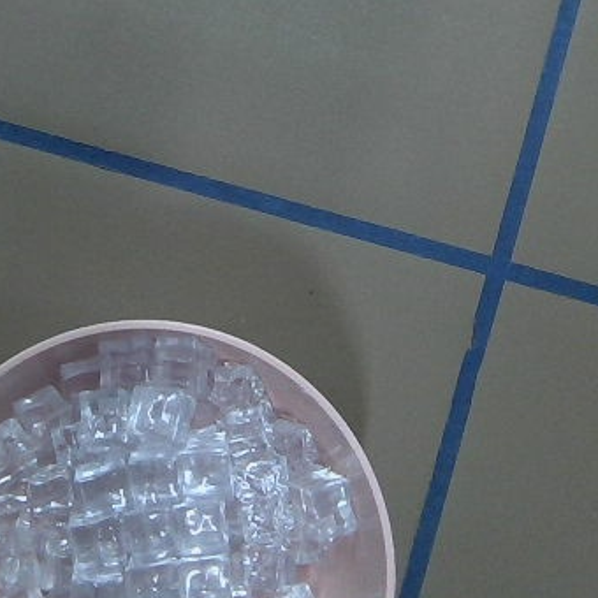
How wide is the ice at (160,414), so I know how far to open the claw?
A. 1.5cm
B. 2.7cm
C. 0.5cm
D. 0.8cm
B
